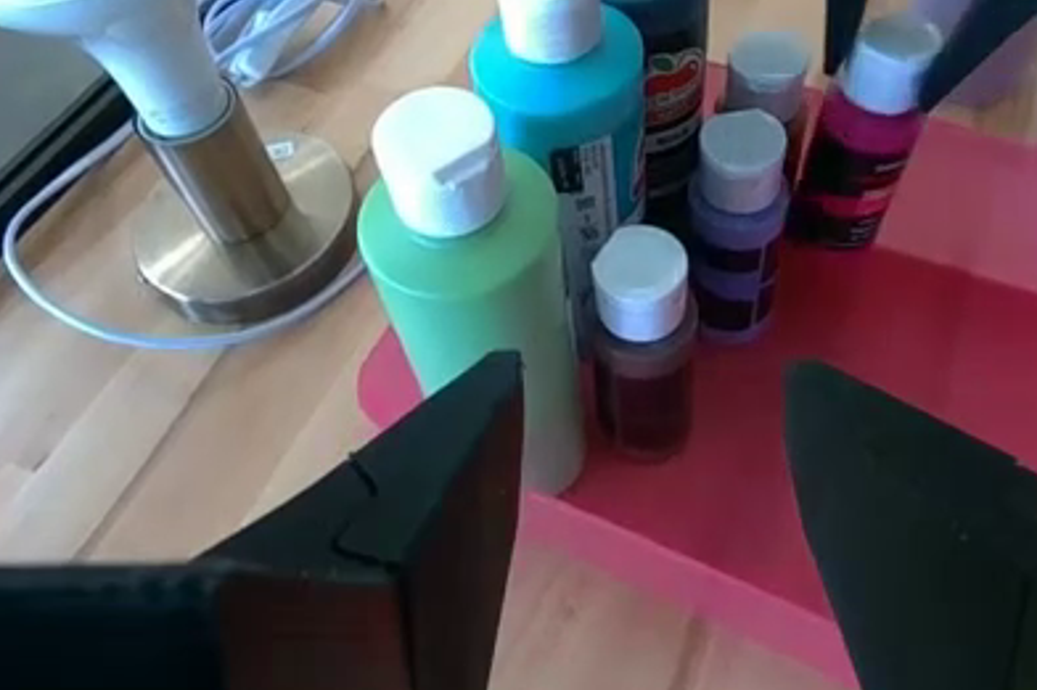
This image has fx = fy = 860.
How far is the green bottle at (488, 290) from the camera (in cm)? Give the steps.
Real span ≈ 4.3 cm
Edge pixels: (382, 303), (561, 282)
Span in pixels = √((561 − 382)² + (303 − 282)²) = 180 px
Distance from the camera = focal length × real span / span in pixels = 860 × 4.3 / 180 = 20.5 cm
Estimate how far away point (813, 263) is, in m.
0.354
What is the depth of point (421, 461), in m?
0.075
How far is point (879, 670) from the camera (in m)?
0.080
